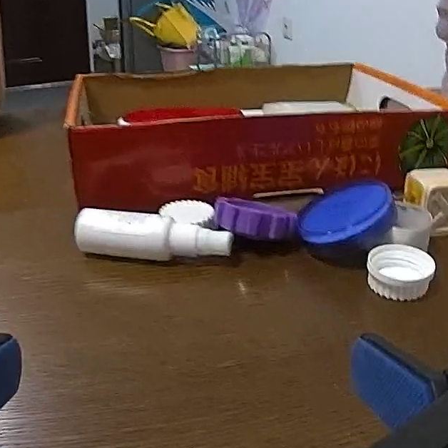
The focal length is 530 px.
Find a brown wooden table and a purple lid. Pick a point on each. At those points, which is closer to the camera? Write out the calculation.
Brown wooden table: pixel (177, 302), depth: about 29.6 cm
Purple lid: pixel (255, 217), depth: about 32.7 cm
Compare the depths: 29.6 < 32.7
Answer: brown wooden table
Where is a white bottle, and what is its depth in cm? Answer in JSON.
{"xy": [145, 235], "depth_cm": 32.4}
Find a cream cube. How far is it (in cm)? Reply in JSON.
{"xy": [441, 199], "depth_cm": 33.8}
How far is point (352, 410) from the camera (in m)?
0.21
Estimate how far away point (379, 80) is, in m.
0.55
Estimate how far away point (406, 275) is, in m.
0.28
